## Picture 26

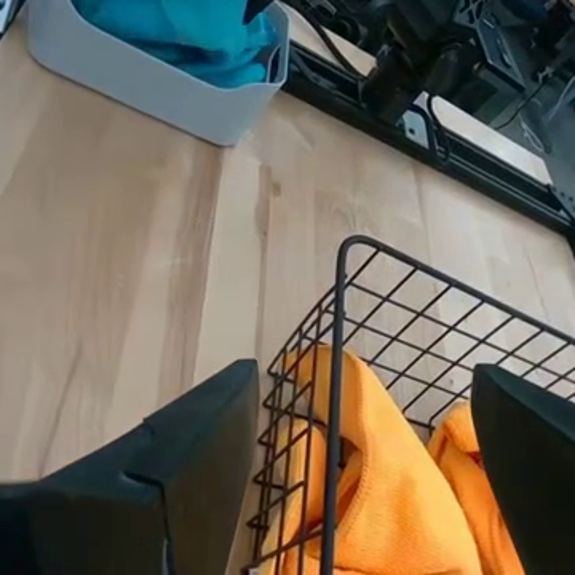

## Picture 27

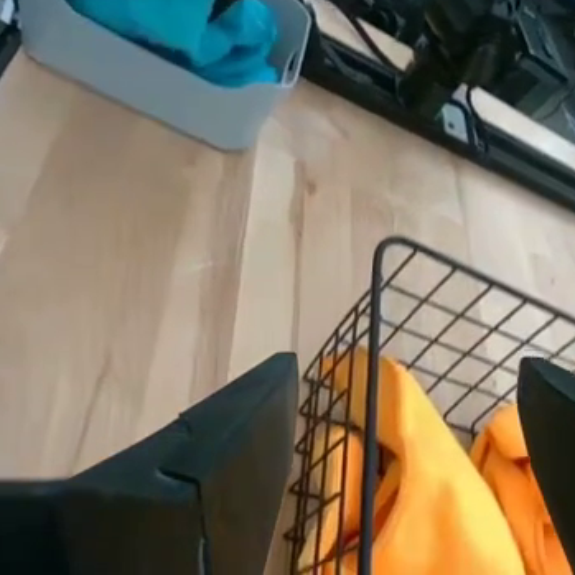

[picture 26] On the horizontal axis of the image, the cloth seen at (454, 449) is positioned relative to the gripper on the right.
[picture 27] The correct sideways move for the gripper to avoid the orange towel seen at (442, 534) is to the left.
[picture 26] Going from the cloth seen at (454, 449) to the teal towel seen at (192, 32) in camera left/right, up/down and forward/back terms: 19 centimetres to the left, 30 centimetres up and 3 centimetres forward.
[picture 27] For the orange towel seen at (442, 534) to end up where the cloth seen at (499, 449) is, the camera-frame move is 5 centimetres to the right, 1 centimetre up and 8 centimetres forward.
